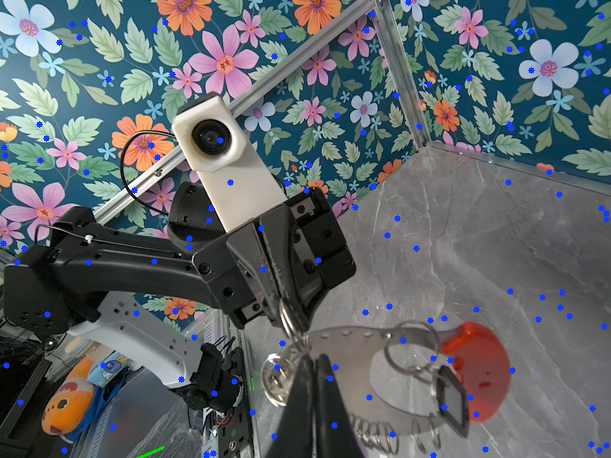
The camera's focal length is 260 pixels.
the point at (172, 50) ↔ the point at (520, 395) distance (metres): 0.812
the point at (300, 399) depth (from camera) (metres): 0.072
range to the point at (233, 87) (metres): 0.606
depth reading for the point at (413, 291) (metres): 0.484
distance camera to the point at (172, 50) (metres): 0.545
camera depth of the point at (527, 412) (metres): 0.305
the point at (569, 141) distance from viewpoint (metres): 0.436
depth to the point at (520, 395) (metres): 0.316
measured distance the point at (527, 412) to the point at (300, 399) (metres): 0.390
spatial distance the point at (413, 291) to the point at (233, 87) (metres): 0.579
